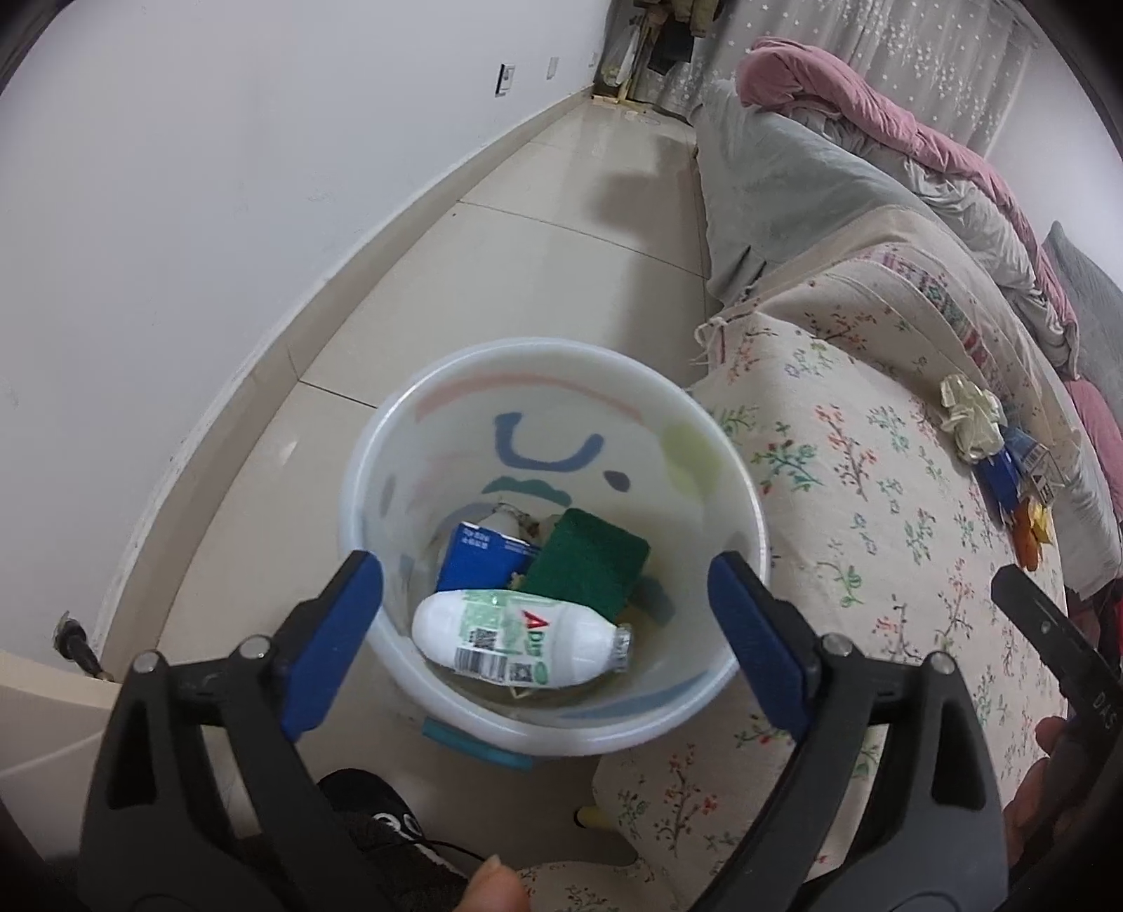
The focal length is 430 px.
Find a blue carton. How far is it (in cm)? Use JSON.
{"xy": [478, 558], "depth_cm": 25.7}
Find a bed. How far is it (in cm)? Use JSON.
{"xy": [864, 492], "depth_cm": 19.0}
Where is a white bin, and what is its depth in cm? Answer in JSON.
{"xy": [731, 450], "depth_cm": 20.4}
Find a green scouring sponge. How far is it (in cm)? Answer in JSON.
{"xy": [587, 562], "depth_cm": 24.8}
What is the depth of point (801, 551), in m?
0.166
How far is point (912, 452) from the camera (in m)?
0.223
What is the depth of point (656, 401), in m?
0.221
